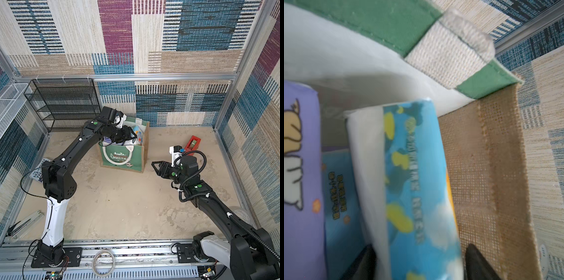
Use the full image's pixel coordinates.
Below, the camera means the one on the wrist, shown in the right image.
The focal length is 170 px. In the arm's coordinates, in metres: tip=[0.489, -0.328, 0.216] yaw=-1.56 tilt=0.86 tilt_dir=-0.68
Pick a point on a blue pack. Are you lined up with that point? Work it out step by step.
Blue pack: pixel (419, 193)
Spot straight below the gripper: (422, 238)
Offset right in the picture ≈ -0.016 m
Offset up in the picture ≈ 0.026 m
Picture right, in the arm's axes = (cos(yaw), sin(yaw)) = (cos(-1.56), sin(-1.56)) = (0.011, -1.000)
Picture up, in the arm's axes = (-sin(yaw), cos(yaw)) = (1.000, 0.011)
Move = offset right · picture right + offset up · picture up = -0.016 · (0.011, -1.000) + 0.026 · (1.000, 0.011) = (0.026, 0.016) m
New position = tip + move = (0.489, -0.328) + (0.026, 0.016) = (0.515, -0.312) m
Length of the move = √(0.026² + 0.016²) = 0.031 m
Lined up (within 0.02 m)? 0.031 ≥ 0.02, so no
